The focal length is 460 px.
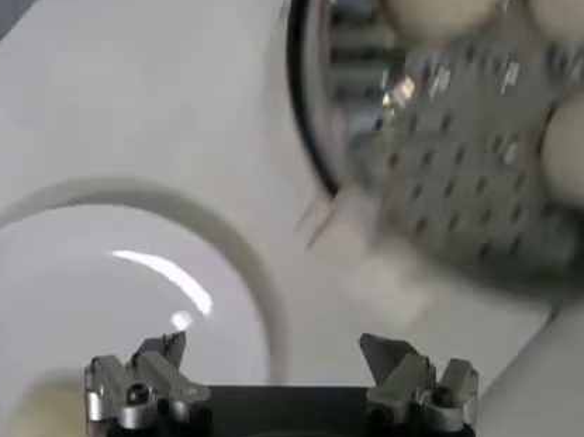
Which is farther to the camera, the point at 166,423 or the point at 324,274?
the point at 324,274

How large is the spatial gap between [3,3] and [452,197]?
2.931 ft

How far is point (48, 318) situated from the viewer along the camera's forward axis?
0.408 m

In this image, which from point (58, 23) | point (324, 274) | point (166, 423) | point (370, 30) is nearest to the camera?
point (166, 423)

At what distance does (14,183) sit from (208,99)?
0.630ft

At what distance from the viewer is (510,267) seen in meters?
0.351

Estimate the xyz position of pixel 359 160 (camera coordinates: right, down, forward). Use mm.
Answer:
(44, -38, 315)

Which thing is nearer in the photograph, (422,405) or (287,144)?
(422,405)

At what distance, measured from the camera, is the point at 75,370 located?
0.420 meters

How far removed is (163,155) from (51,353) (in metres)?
0.216

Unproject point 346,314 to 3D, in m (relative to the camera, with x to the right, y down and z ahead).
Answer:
(0.056, 0.100, 0.485)

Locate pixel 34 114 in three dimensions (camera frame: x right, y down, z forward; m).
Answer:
(-0.229, -0.093, 0.393)

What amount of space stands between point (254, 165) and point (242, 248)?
0.081 meters

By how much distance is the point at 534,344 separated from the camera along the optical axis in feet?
1.779

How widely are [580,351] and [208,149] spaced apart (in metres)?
0.452

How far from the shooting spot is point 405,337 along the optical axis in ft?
1.657

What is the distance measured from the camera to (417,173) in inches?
12.95

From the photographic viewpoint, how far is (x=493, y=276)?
34.8 cm

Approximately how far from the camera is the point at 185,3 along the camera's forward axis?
0.414m

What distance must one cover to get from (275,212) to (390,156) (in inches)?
6.32

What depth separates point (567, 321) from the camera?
54.6 cm

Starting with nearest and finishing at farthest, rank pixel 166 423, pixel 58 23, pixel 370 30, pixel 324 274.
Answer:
pixel 166 423 < pixel 370 30 < pixel 58 23 < pixel 324 274

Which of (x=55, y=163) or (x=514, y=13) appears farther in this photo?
(x=55, y=163)
